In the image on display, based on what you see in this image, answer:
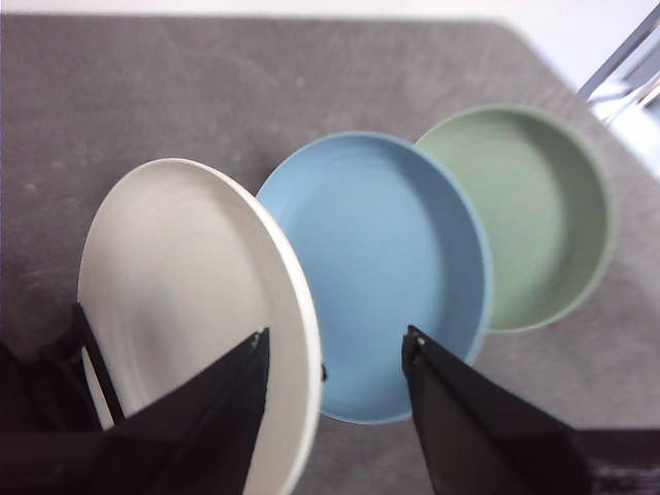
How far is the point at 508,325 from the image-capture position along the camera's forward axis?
1.291 feet

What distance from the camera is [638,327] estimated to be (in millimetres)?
569

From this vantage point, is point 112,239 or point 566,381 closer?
point 112,239

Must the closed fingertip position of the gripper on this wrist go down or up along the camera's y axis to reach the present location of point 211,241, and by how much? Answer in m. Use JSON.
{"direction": "up", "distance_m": 0.031}

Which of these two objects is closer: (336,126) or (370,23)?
(336,126)

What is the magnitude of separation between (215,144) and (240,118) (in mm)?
56

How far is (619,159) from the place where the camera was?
2.588 ft

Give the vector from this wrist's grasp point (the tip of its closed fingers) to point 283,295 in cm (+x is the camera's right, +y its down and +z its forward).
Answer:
(-2.7, -0.4, 9.7)

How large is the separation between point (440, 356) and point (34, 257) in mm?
366

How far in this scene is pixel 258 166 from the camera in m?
0.499

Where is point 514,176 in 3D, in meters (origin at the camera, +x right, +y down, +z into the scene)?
(0.160, -0.065, 0.427)

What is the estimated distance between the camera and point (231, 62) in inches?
22.67

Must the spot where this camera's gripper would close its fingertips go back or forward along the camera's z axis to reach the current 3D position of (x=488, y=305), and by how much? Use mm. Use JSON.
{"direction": "forward", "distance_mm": 146}

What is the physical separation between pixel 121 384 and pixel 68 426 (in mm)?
43

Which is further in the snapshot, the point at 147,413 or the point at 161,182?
the point at 161,182

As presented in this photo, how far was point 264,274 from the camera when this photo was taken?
24.9 cm

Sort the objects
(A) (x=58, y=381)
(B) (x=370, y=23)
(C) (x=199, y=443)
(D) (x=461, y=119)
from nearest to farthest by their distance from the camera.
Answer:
(C) (x=199, y=443) → (A) (x=58, y=381) → (D) (x=461, y=119) → (B) (x=370, y=23)

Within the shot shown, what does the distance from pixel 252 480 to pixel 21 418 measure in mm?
156

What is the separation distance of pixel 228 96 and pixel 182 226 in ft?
0.997

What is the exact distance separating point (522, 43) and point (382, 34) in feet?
1.113

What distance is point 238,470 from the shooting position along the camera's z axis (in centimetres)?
10.3

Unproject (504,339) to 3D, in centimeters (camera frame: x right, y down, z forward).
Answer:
(17.1, 9.4, 48.3)

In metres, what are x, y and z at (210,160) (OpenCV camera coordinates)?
(-0.131, -0.090, 0.483)

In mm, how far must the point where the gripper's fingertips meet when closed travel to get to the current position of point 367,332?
214

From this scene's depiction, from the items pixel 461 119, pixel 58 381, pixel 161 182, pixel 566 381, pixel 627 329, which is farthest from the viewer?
pixel 627 329

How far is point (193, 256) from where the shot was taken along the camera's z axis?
0.287m

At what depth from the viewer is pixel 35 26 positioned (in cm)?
49.4
